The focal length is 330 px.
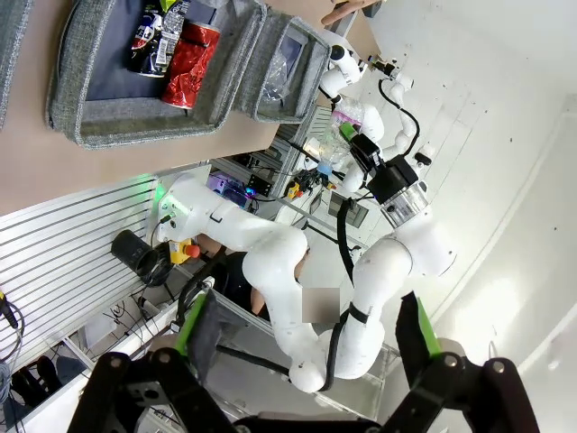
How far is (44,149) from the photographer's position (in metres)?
0.30

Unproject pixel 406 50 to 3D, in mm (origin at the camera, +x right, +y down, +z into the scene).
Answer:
(1194, -1785, 2985)

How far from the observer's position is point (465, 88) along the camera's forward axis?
2892mm

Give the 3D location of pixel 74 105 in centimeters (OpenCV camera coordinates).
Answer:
(-21.0, -11.0, 25.2)

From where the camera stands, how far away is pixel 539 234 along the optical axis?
7.781 feet

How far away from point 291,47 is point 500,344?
8.761 feet

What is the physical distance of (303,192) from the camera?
218.1cm

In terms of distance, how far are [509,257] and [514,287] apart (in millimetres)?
430

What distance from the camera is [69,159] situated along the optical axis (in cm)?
35.0

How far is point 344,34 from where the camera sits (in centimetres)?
154.7

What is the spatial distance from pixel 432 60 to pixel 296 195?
2222 millimetres

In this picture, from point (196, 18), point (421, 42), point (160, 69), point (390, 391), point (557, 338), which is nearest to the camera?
point (160, 69)

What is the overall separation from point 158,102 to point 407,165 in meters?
0.46

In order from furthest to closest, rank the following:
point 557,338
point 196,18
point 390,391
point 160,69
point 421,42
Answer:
point 390,391 > point 421,42 > point 557,338 > point 196,18 > point 160,69

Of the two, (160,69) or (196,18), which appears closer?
(160,69)

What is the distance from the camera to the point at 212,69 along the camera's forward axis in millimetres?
480

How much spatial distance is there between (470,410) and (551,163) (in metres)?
3.65

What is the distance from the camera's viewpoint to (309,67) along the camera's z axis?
0.77 m

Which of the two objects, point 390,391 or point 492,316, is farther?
point 390,391

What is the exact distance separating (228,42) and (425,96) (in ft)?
10.42

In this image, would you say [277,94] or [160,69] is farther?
[277,94]

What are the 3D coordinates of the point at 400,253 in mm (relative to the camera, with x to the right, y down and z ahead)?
(206, 63, 599)

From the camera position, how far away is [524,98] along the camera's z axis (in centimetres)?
266.0
